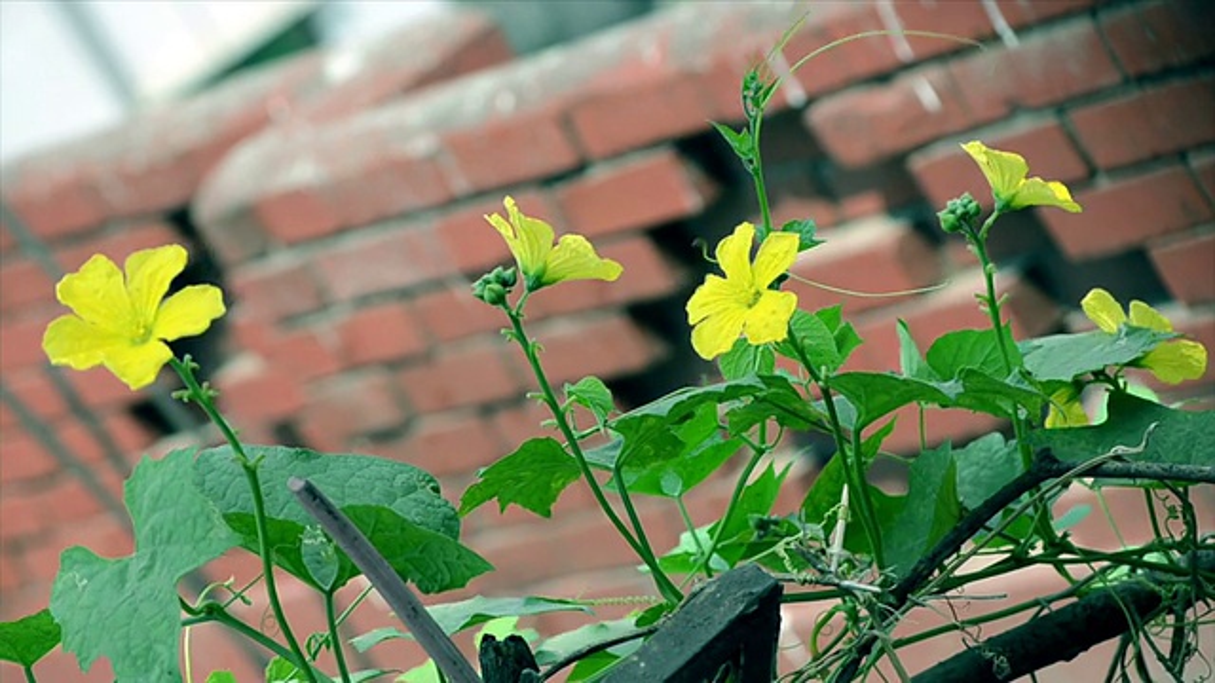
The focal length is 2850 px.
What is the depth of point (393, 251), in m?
3.739
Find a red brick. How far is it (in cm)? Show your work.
Position in the image: (969, 177)
Edges: (915, 177), (1075, 147)
Span in the image = √((1075 - 915)² + (177 - 147)²) = 163 px
Physical span ≈ 18.2 cm
Distance = focal length · physical span / span in the image = 2850 · 18.2 / 163 = 318.2 cm
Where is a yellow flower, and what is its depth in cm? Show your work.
Position in the image: (128, 315)
Edges: (42, 344), (215, 287)
Span in the image = √((215 - 42)² + (344 - 287)²) = 182 px
Physical span ≈ 8.5 cm
Distance = focal length · physical span / span in the image = 2850 · 8.5 / 182 = 133.1 cm
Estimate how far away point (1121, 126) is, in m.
3.110
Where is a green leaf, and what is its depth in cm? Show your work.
Position in the image: (344, 492)
Edges: (196, 473), (458, 530)
Span in the image = √((458 - 196)² + (530 - 473)²) = 268 px
Physical span ≈ 12.6 cm
Distance = focal length · physical span / span in the image = 2850 · 12.6 / 268 = 134.0 cm
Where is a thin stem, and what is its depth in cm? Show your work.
Position in the image: (585, 465)
Edges: (505, 310), (672, 602)
Span in the image = √((672 - 505)² + (602 - 310)²) = 336 px
Physical span ≈ 16.8 cm
Distance = focal length · physical span / span in the image = 2850 · 16.8 / 336 = 142.5 cm
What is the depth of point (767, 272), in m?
1.368
